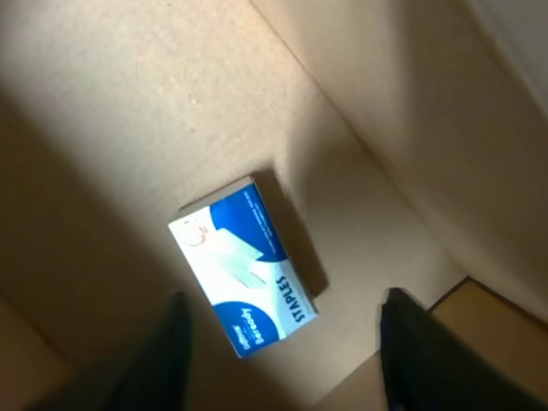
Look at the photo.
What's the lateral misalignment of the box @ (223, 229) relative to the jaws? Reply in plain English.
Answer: The off-center distance of the box from the gripper centerline is 1.9 cm left.
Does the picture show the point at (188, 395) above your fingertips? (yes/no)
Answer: No.
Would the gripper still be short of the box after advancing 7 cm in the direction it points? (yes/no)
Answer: no
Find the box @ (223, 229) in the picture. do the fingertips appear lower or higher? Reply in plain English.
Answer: In the picture, the fingertips appear lower than the box @ (223, 229).
